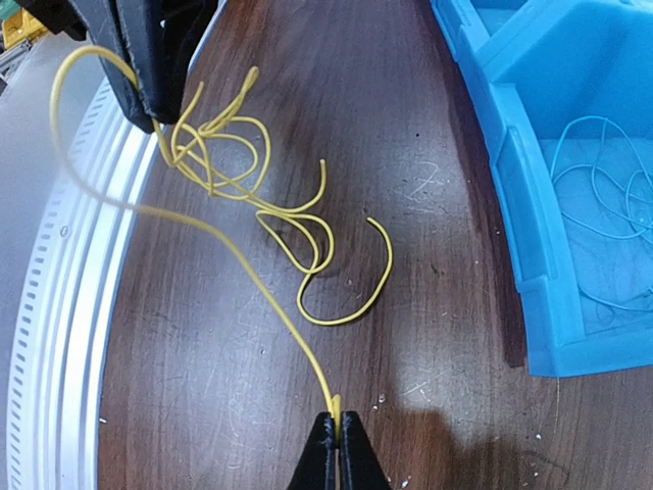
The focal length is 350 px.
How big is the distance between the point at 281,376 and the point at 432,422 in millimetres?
84

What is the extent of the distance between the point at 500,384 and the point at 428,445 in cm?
4.9

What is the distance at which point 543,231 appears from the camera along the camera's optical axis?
0.412ft

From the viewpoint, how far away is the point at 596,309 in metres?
0.155

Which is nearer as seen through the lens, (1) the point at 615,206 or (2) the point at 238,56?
(1) the point at 615,206

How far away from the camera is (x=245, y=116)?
241 mm

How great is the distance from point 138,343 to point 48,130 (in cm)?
30.3

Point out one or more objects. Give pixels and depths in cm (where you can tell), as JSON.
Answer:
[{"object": "blue bin", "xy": [531, 235], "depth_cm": 13.5}, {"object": "yellow cable", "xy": [297, 230]}, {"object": "tabletop", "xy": [408, 102], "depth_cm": 22.1}]

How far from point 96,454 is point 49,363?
8.4cm

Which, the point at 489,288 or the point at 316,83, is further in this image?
the point at 316,83

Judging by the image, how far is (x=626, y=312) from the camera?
0.150m

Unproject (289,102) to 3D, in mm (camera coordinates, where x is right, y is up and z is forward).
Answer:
(-31, 102, 238)

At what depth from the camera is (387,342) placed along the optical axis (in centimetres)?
17.4

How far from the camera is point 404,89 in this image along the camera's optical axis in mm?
226

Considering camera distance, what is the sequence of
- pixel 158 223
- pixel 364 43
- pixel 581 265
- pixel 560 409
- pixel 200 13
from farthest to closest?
pixel 364 43 > pixel 158 223 > pixel 581 265 > pixel 560 409 > pixel 200 13

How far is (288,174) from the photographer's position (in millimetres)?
217

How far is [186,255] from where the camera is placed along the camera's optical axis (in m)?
0.210

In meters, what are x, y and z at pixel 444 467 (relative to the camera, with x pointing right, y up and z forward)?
(0.058, -0.116, 0.147)
